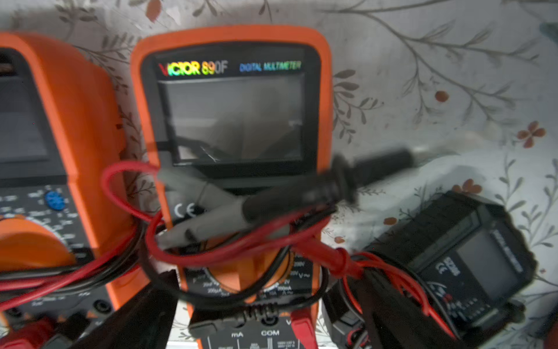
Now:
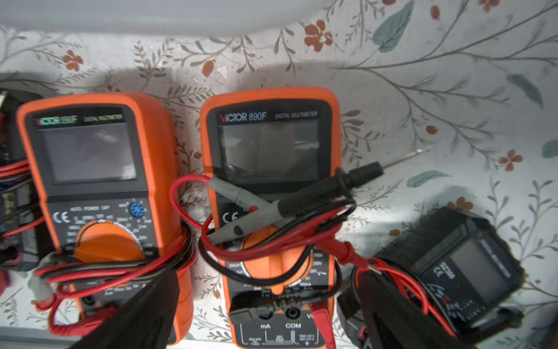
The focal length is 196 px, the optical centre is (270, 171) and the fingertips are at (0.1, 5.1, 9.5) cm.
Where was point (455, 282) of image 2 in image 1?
[460, 279]
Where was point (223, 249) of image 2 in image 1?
[177, 252]
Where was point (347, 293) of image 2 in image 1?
[333, 293]
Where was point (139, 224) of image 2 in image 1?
[62, 219]
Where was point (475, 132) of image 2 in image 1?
[493, 99]
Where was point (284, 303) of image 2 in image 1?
[257, 312]
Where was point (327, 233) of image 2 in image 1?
[311, 229]
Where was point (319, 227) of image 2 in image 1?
[302, 221]
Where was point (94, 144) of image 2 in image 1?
out of view
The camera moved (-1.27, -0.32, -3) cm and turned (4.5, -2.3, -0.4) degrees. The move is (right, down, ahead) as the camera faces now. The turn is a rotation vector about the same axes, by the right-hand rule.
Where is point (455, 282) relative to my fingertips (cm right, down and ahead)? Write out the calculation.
Same point in image 1: (460, 279)
Lens distortion: small
Without the rotation = (460, 279) rotated by (-4.5, 2.3, 0.4) degrees = (485, 307)
Disparity in x = 485 − 455 = 30 px
Pixels from centre = 485 − 270 = 215 px
Depth = (focal length × move right − pixels from centre × move ahead) ÷ disparity = (196 × (-1.27) − 215 × (-3)) ÷ 30 = (-248.92 − (-645)) ÷ 30 = 396.08 ÷ 30 = 13.2 cm
Right of the camera ≈ 12.5 cm
Down from the camera ≈ 7.0 cm
From the fingertips = (right, down, depth) − fingertips = (12.5, 7.0, 13.2) − (0.1, 5.1, 9.5) = (12.4, 1.9, 3.7) cm
Would the fingertips close on that exact spot? no
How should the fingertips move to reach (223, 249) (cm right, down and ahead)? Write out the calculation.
Same point in image 1: (177, 252)
Lens distortion: small
Without the rotation = (177, 252) rotated by (-4.5, 2.3, 0.4) degrees = (183, 268)
Disparity in x = 183 − 223 = -40 px
Pixels from centre = 183 − 270 = -87 px
Depth = (focal length × move right − pixels from centre × move ahead) ÷ disparity = (196 × (-1.27) − (-87) × (-3)) ÷ (-40) = (-248.92 − 261) ÷ (-40) = -509.92 ÷ (-40) = 12.7 cm
Right of the camera ≈ -3.1 cm
Down from the camera ≈ 4.7 cm
From the fingertips = (right, down, depth) − fingertips = (-3.1, 4.7, 12.7) − (0.1, 5.1, 9.5) = (-3.2, -0.4, 3.2) cm
Would the fingertips close on that exact spot? no
